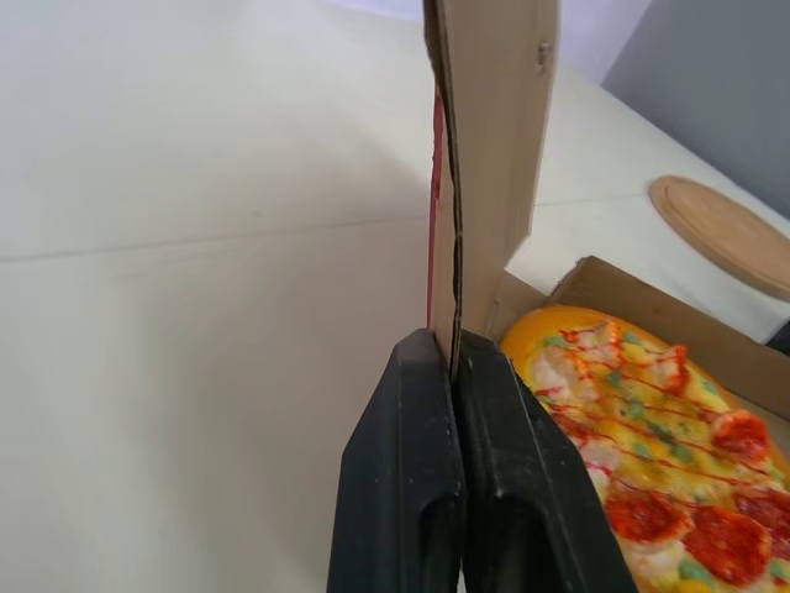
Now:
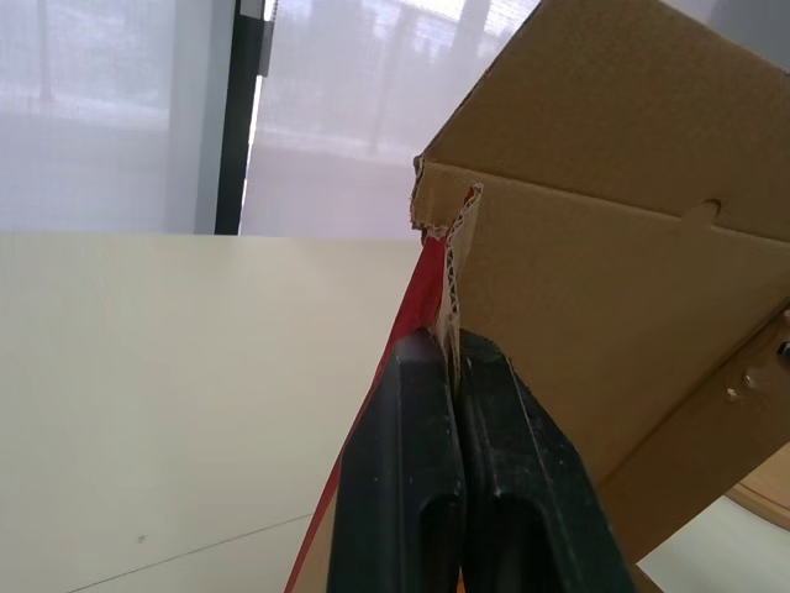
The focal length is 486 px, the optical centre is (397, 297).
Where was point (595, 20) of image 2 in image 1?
out of view
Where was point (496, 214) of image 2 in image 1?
moved
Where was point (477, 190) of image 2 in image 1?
moved
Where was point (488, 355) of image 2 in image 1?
on the gripper
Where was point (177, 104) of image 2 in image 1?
out of view
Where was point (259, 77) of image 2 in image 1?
out of view
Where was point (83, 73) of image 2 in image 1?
out of view
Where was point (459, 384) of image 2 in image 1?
on the gripper
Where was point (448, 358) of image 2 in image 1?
on the gripper
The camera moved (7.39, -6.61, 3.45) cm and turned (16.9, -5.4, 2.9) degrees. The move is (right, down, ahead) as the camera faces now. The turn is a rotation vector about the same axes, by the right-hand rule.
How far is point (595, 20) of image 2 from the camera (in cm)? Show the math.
Match in image 1: out of view, so can't triangulate
Depth by eye ≈ 8.2 cm
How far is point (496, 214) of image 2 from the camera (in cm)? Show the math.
Match in image 1: it moved, so can't triangulate
Depth by eye ≈ 10.3 cm
